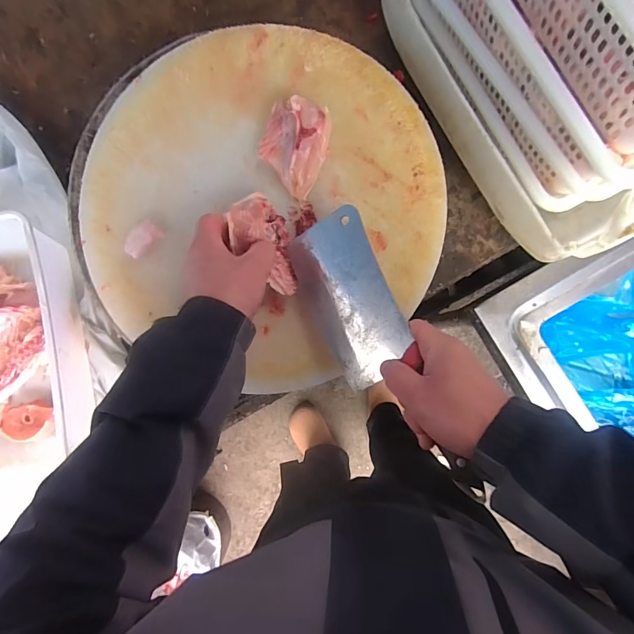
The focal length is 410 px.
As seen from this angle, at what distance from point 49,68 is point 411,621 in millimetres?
806

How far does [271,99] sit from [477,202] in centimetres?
30.1

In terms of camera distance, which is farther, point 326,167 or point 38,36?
point 38,36

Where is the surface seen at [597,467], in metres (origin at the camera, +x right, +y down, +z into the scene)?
(0.169, 0.091, 0.246)

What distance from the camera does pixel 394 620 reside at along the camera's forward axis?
226 millimetres

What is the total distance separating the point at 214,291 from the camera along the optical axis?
370 mm

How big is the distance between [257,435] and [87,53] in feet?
3.715

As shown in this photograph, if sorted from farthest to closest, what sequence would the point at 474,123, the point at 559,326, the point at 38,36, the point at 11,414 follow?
the point at 559,326, the point at 38,36, the point at 11,414, the point at 474,123

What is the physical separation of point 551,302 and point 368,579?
52.7cm

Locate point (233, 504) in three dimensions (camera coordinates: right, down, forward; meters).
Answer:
(-0.281, 0.636, 1.377)

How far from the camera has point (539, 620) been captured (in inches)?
8.99

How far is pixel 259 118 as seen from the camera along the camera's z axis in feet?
1.556

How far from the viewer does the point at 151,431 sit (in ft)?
1.019

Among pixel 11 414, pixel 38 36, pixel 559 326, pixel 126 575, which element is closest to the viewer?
pixel 126 575

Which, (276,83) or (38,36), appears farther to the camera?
(38,36)

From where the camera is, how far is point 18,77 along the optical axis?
0.614 meters

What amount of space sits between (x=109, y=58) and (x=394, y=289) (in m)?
0.552

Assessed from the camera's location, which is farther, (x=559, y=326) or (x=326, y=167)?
(x=559, y=326)

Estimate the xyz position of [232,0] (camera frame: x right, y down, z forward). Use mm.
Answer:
(-123, -463, 595)

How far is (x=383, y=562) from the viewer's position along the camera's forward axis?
0.269 metres

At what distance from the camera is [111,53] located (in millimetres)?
603

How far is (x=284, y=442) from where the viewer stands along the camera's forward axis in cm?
139.5

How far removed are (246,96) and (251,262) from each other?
0.745 ft
